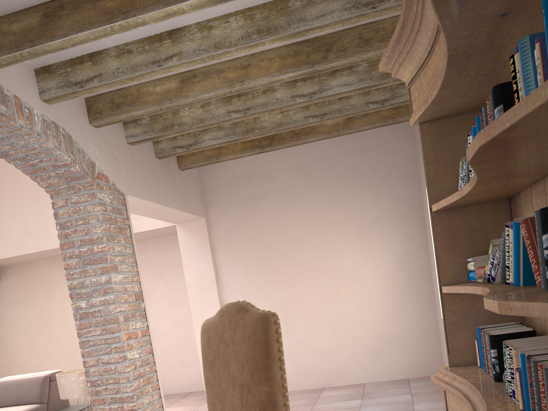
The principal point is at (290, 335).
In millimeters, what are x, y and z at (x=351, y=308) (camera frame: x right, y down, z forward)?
(716, -313, 5705)

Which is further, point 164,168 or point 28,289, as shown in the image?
point 28,289

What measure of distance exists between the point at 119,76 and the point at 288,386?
12.6 feet

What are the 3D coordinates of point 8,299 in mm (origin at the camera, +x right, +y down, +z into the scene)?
(-4293, -535, 7381)

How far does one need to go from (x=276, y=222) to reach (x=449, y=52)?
15.4 ft

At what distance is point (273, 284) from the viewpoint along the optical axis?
19.2 feet

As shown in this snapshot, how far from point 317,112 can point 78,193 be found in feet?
7.16

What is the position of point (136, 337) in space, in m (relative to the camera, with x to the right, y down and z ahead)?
(-1.25, 0.02, 3.94)

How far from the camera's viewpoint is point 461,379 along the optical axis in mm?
1564

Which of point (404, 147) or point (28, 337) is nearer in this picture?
point (404, 147)

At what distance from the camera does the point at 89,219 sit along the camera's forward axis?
3690mm

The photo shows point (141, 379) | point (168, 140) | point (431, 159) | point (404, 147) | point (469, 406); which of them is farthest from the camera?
point (404, 147)

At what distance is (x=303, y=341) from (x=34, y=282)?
4.30 meters

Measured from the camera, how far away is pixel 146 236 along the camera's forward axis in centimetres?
659

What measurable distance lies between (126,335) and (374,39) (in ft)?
9.04

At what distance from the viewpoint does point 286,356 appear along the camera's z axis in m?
5.93

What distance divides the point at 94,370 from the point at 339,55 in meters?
2.92

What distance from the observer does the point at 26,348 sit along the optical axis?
743cm

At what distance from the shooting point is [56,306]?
7238 mm

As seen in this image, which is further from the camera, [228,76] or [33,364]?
[33,364]

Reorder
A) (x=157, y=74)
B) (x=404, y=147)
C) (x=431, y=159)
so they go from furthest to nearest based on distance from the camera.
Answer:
(x=404, y=147), (x=157, y=74), (x=431, y=159)

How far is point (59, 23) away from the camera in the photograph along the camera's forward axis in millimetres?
2506
